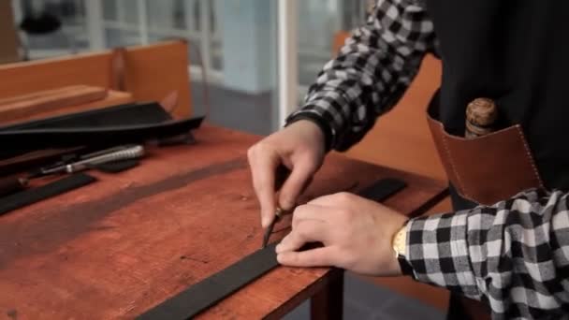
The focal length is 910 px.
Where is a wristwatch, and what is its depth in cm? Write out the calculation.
Position in the image: (401, 249)
Edges: (401, 227), (404, 274)
Apparent size = √((404 - 401)² + (274 - 227)²) = 47 px
True size ≈ 5.0 cm
Distance = focal length × true size / apparent size = 910 × 5.0 / 47 = 96.8 cm
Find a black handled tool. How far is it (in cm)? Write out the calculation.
Position in the image: (279, 211)
Edges: (266, 246), (284, 166)
Apparent size = √((284 - 266)² + (246 - 166)²) = 82 px
True size ≈ 10.4 cm
Distance = focal length × true size / apparent size = 910 × 10.4 / 82 = 115.4 cm
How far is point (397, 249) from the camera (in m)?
0.969
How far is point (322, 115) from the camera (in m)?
1.202
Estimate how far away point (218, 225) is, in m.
1.060
